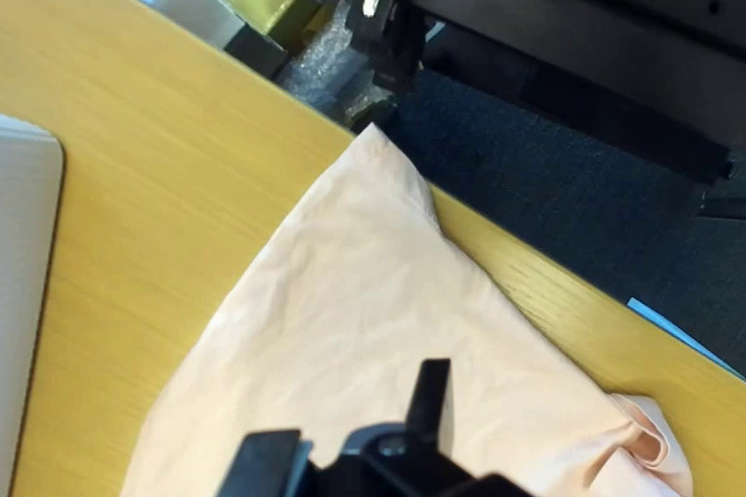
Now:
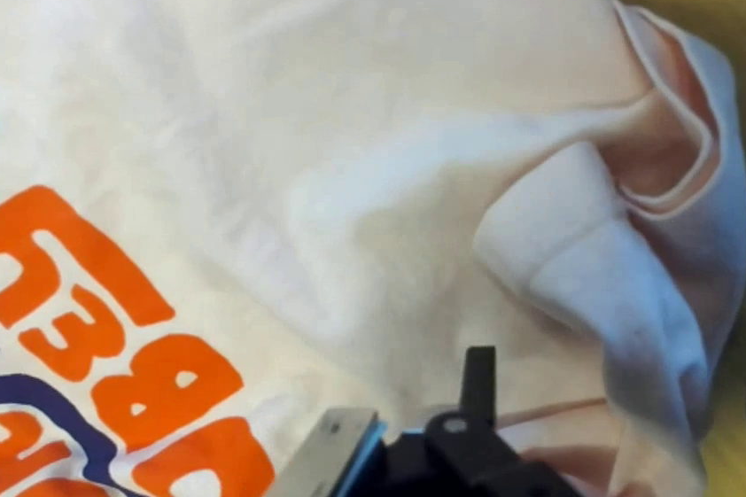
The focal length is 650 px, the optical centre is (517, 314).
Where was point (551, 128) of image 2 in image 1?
[601, 449]
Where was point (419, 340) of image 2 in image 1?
out of view
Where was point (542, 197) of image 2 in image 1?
[609, 478]
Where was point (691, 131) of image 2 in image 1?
[654, 435]
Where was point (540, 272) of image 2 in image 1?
out of view
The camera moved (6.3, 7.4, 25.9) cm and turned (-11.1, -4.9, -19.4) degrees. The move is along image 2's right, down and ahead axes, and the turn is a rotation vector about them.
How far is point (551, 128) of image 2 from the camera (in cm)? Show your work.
In image 1: (601, 449)
Lens distortion: small
With the camera's turn undone = (601, 449) rotated by (11.1, 4.9, 19.4) degrees = (626, 353)
Disparity in y = 353 - 128 = 225 px
Pixels from centre = 353 - 314 = 39 px
Depth = (focal length * move down - pixels from centre * move ahead) / disparity = (650 * 7.4 - 39 * 25.9) / 225 = (4810 - 1010.1) / 225 = 3799.9 / 225 = 16.9 cm
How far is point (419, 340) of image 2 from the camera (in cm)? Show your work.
In image 1: out of view, so can't triangulate
Depth by eye: about 19.3 cm
